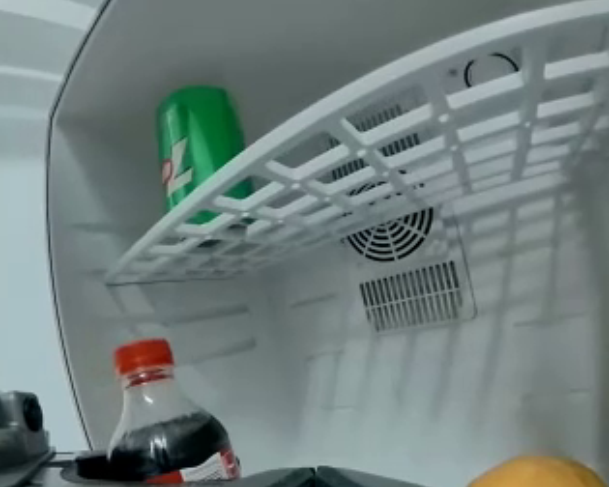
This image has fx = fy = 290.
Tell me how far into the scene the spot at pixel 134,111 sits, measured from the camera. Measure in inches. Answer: About 9.8 inches
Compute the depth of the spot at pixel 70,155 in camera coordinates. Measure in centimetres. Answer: About 22.5 centimetres
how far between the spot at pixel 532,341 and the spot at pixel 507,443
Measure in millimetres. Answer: About 92 millimetres
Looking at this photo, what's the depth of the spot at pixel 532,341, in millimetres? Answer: About 181 millimetres
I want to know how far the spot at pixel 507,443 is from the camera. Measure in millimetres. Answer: About 173 millimetres
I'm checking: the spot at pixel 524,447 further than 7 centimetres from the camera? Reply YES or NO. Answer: YES
